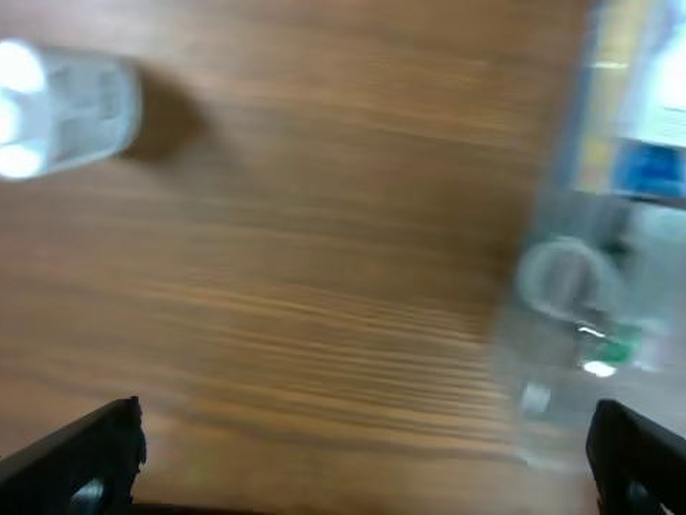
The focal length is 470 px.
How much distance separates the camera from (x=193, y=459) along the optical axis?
0.40m

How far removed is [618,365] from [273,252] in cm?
26.8

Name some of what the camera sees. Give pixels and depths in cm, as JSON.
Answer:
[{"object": "bottle", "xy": [32, 112], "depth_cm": 21.3}]

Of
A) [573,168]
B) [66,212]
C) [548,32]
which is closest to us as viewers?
[548,32]

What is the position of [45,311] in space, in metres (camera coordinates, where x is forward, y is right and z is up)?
(0.357, -0.222, -0.040)

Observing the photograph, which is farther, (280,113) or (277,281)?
(277,281)

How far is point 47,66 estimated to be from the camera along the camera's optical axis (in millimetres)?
222

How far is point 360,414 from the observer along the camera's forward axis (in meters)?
0.38

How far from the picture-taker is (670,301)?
0.33m

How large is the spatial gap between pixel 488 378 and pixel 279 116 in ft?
0.83

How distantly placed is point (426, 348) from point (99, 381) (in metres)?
0.26

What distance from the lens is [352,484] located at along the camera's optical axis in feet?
1.33

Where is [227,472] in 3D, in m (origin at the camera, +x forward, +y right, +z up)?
(0.404, -0.099, -0.186)

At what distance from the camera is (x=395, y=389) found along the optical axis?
0.37 m

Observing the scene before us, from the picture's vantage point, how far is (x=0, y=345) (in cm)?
36.8

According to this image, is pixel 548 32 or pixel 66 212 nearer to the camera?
pixel 548 32

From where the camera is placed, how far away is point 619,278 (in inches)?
12.02

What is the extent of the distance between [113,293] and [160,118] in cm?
13.5
